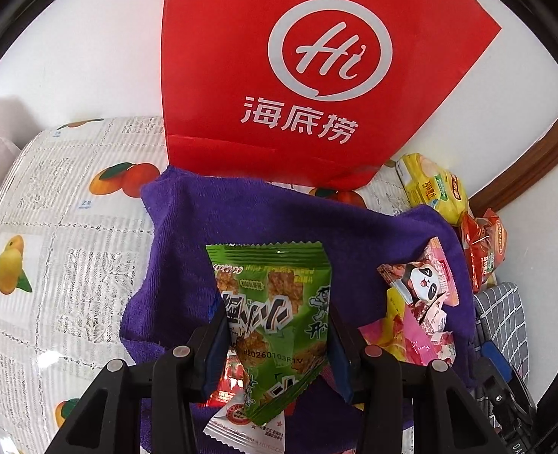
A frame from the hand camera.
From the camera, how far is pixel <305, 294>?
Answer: Looks like 85 millimeters.
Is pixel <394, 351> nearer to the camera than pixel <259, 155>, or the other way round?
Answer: The closer one is pixel <394, 351>.
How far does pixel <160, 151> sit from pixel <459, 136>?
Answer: I get 479 millimeters.
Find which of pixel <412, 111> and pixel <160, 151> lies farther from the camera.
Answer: That's pixel <160, 151>.
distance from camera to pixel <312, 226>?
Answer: Close to 211 millimeters.
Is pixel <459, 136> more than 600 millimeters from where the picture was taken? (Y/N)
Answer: N.
